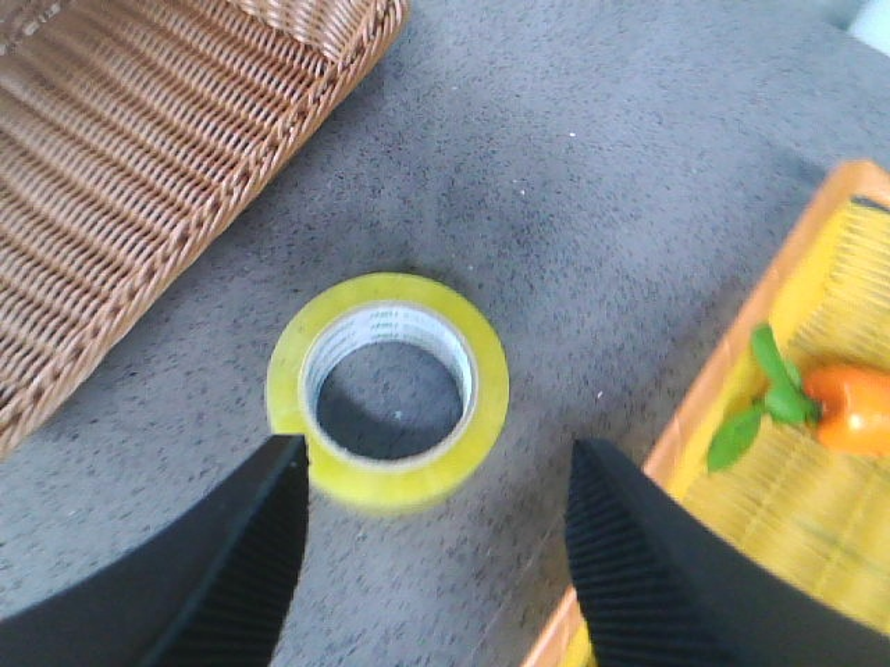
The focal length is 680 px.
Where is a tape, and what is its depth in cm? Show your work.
Location: (371, 309)
Edge pixels: (319, 294), (460, 482)
Span in pixels = √((460 - 319)² + (482 - 294)²) = 235 px
Real span ≈ 11.2 cm
Distance from the camera = focal length · real span / span in pixels = 680 · 11.2 / 235 = 32.4 cm
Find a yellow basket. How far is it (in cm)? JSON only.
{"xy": [804, 507], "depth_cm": 34.6}
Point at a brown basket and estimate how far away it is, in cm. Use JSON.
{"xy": [149, 114], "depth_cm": 38.7}
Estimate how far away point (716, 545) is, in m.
0.08
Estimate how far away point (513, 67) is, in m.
0.45
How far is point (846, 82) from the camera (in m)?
0.46
